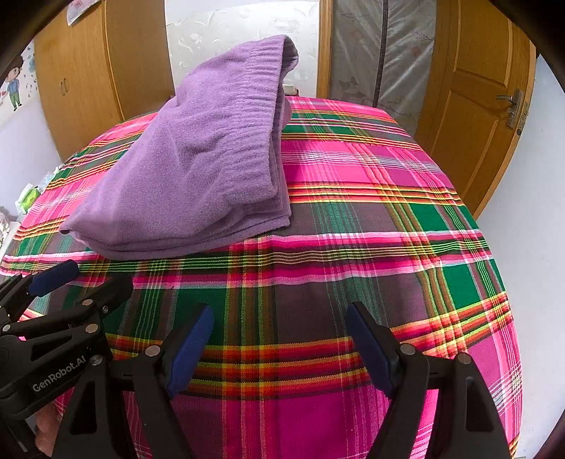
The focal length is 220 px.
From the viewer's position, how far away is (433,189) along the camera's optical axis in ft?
0.682

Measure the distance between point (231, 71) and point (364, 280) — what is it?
7.17 inches

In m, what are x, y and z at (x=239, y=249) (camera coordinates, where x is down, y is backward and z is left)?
(0.002, -0.155, 0.030)

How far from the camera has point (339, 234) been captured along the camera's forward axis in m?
0.163

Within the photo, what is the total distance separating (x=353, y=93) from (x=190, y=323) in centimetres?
174.2

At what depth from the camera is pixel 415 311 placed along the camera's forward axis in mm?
120

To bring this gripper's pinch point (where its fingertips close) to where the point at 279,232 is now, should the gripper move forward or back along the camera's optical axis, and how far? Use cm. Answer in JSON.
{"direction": "forward", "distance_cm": 3.5}

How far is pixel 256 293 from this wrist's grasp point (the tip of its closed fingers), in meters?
0.018

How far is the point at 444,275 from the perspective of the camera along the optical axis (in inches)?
5.35

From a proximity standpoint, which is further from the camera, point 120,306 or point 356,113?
point 356,113

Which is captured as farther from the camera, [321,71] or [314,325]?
[321,71]

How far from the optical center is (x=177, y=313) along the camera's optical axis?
124 mm

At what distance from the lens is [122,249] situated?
0.140 meters

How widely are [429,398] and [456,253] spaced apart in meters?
0.128

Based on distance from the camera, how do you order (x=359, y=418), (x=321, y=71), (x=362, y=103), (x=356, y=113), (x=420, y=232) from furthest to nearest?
(x=362, y=103), (x=321, y=71), (x=356, y=113), (x=420, y=232), (x=359, y=418)

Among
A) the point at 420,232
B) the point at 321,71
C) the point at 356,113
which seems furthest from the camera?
the point at 321,71

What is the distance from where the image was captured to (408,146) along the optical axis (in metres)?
0.283

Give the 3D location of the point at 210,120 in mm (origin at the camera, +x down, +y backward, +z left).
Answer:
(-82, -118, 46)

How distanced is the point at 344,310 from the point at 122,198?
0.166m

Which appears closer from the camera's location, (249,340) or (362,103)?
(249,340)

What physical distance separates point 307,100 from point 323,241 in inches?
17.43

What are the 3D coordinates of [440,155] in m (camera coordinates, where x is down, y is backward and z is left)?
(-0.564, -0.976, -0.990)

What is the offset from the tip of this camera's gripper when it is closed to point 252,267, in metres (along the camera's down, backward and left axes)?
(-0.023, -0.016, 0.020)

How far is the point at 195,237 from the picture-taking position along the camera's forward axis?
0.146 metres

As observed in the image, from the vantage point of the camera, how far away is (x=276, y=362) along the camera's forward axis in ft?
0.350

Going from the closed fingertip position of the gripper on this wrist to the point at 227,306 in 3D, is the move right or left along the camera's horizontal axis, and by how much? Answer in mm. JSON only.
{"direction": "left", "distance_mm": 34}
